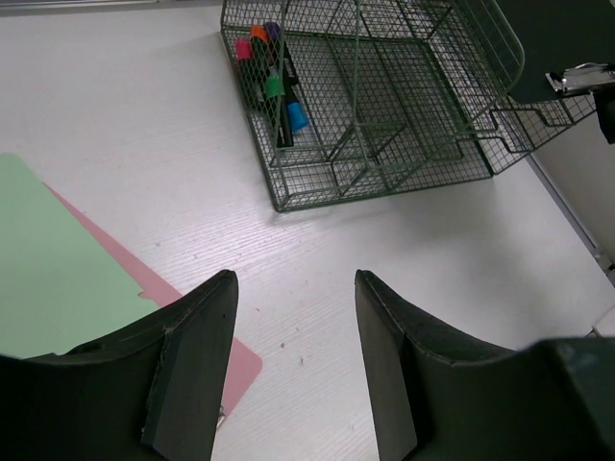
Suppose you drive the end effector forward by 4 cm. Would you still come up short of the pink clipboard seen at (244, 369)? Format: JSON
=> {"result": true}
Estimate the straight-line distance from the gripper tips to the metal clip seen at (588, 77). [centimeters] Format: JSON
=> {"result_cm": 42.1}
Side offset from my fingertips to the mint-green sheet seen at (67, 295), in centimeters? Format: JSON Count right as positive.
=> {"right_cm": -22.2}
left or right of the gripper, the pink clipboard seen at (244, 369)? Format: JSON
=> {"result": "left"}
How far does the hand have to reach forward to get level with the mint-green sheet seen at (67, 295), in centimeters? Format: JSON
=> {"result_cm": 9.6}
